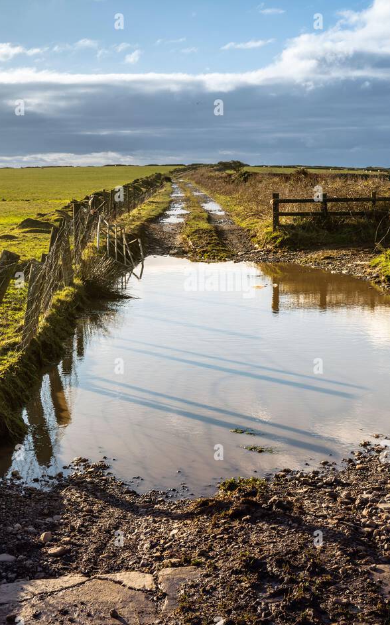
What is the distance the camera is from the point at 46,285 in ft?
40.9

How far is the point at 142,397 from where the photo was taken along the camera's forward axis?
30.6 ft

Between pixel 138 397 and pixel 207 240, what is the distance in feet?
59.4

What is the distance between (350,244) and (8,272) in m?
19.4

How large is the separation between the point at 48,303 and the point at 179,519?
25.7ft

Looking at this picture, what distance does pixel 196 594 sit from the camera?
4.68 m

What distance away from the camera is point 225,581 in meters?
4.80

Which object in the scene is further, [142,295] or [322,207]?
[322,207]

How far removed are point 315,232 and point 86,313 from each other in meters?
13.6

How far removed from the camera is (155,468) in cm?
713

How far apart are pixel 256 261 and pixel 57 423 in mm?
16037

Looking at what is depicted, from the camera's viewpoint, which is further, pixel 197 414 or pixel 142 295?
pixel 142 295

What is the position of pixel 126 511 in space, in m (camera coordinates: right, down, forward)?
(-0.63, 1.84, 6.18)

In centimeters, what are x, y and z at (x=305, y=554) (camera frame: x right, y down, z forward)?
(84, 185, 506)

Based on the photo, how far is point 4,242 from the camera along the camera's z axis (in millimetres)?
24697

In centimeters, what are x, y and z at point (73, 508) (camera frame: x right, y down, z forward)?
(-113, 184, 631)

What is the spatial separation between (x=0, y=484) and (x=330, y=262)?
686 inches

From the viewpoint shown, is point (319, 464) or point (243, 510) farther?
point (319, 464)

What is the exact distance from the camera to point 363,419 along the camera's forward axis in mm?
8296

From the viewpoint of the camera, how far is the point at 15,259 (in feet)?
26.4

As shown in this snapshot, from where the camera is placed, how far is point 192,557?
5187 mm

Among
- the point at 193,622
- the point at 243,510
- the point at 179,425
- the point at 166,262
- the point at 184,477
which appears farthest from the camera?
the point at 166,262

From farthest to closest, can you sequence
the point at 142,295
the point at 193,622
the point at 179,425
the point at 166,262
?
the point at 166,262 > the point at 142,295 > the point at 179,425 > the point at 193,622
